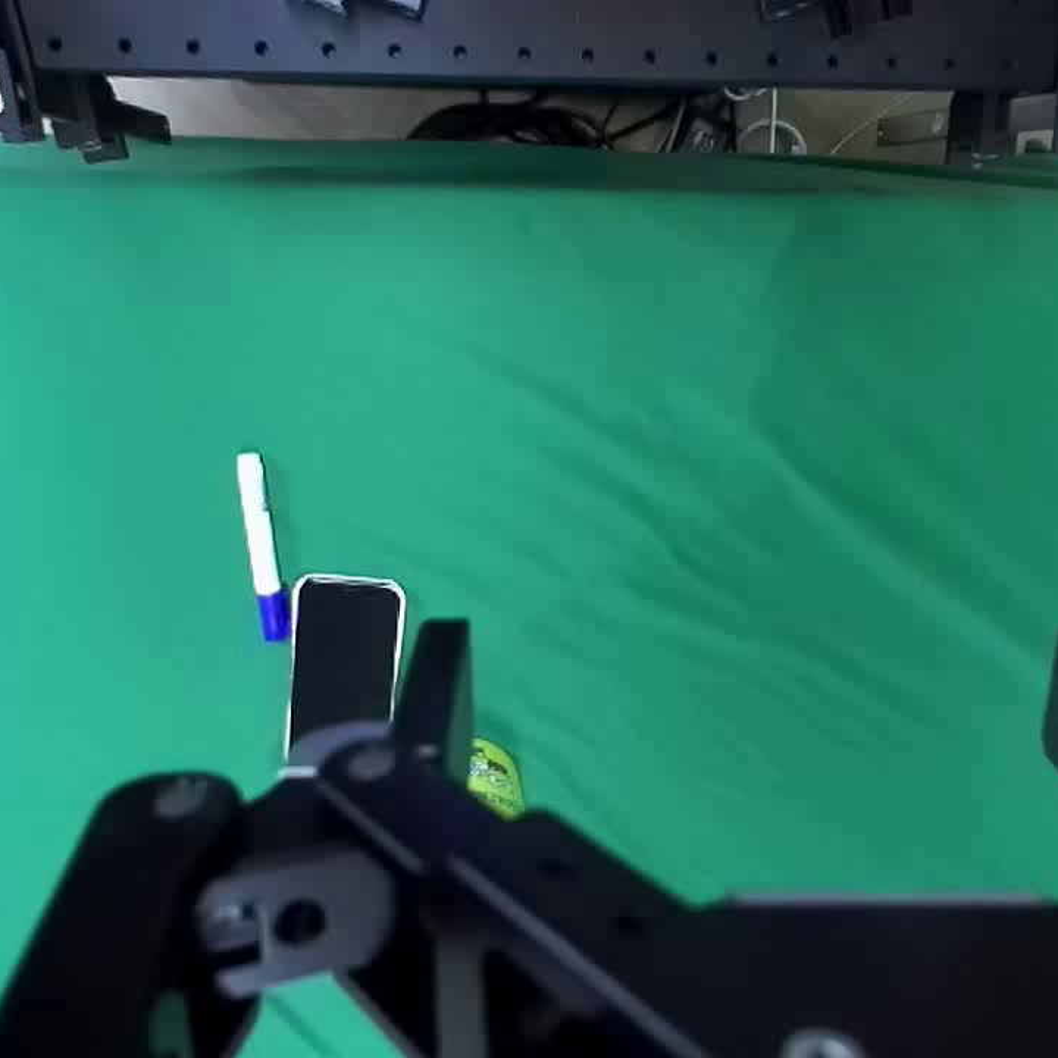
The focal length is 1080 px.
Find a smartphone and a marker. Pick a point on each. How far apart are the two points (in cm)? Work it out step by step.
Smartphone: at (347, 607), depth ≈ 73.9 cm
Marker: at (275, 604), depth ≈ 73.3 cm
Difference in the image plane ≈ 4.8 cm
Depth difference = 73.9 - 73.3 = 0.6 cm
Total distance = √(difference in the image plane² + depth difference²) = √(4.8² + 0.6²) = 4.8 cm
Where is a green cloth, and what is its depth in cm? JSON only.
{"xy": [758, 423], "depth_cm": 73.6}
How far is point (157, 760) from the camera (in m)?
0.765
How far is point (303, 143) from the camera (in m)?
0.672
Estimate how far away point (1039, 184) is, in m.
0.715
